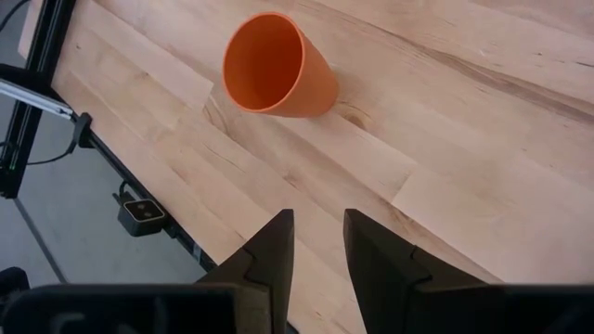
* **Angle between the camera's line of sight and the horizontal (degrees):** 62
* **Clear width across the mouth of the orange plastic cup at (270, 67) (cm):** 7.2
